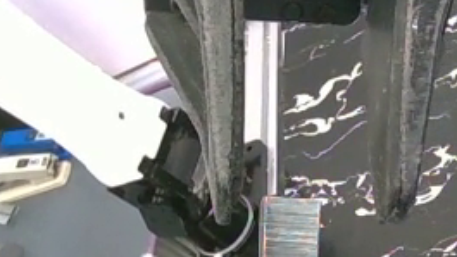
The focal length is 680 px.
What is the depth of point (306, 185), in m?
0.629
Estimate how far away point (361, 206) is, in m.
0.587
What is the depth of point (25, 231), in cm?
81.9
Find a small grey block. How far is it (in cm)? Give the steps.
Location: (288, 218)
Edges: (261, 249), (318, 249)
Size in the image = 318 − 261 = 57 px
Real size ≈ 1.2 cm
Distance = focal length × real size / size in the image = 680 × 1.2 / 57 = 14.3 cm
